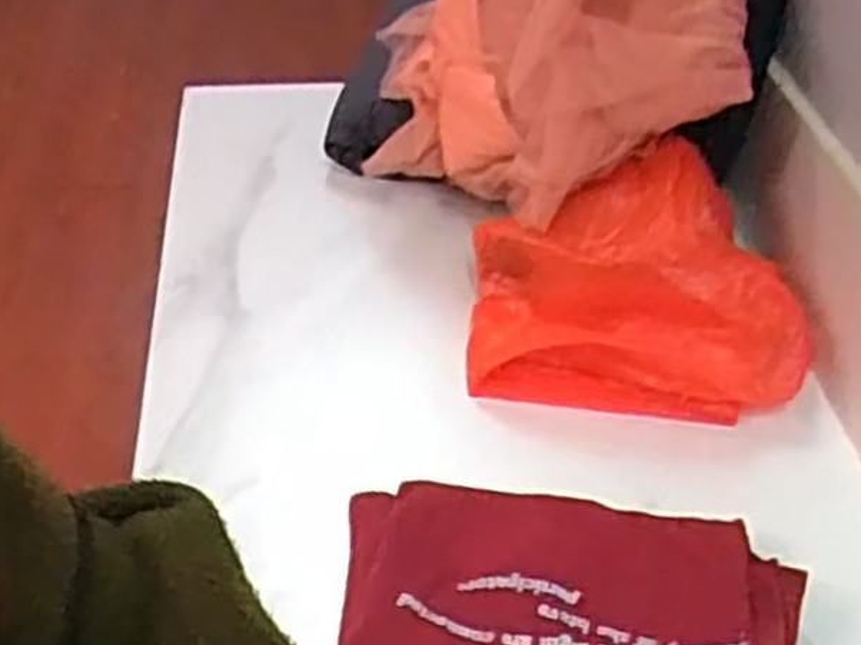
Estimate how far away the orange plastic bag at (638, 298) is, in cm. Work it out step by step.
Edge pixels: (466, 341), (811, 341)
True size: about 24.4 cm
Apparent size = 811 - 466 = 345 px
Focal length: about 1110 px
Distance from the camera = focal length * true size / apparent size = 1110 * 24.4 / 345 = 78.5 cm
